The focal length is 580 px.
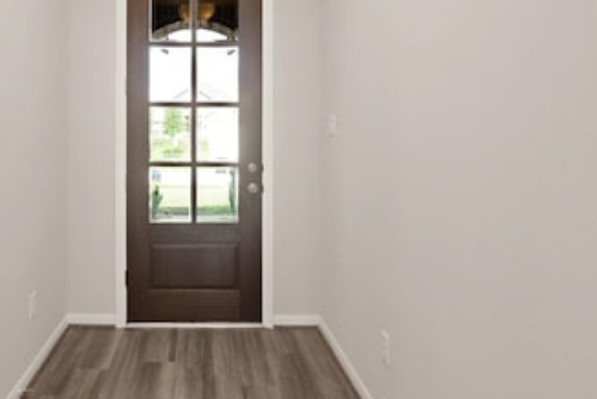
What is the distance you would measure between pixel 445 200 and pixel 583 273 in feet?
2.20

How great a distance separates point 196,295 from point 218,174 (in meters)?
0.79

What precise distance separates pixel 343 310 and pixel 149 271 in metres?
1.28

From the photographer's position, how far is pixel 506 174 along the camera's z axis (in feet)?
5.14

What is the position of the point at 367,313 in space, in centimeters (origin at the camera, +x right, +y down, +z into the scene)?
(30, 52, 283)

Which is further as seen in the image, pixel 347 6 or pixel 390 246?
pixel 347 6

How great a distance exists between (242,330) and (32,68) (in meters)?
2.07

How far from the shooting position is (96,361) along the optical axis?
313 cm

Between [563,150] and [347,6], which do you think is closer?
[563,150]

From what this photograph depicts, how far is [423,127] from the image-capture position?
2.10 metres

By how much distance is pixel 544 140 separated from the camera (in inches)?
54.9

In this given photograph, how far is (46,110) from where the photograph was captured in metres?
3.00

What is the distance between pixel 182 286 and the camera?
376cm

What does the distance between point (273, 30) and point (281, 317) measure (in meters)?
1.86

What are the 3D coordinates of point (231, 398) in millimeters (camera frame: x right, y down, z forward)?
(-329, 924, 2809)

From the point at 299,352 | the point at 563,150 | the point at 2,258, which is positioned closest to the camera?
the point at 563,150

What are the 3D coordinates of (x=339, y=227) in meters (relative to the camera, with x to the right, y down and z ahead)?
(0.21, 0.15, 3.34)

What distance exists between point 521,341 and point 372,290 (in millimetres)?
1221

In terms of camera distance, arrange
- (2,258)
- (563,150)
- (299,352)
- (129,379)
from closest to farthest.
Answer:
(563,150) → (2,258) → (129,379) → (299,352)

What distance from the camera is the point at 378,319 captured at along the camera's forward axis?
2664 mm

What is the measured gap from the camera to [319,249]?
3.86 metres

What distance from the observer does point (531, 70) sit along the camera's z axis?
56.4 inches
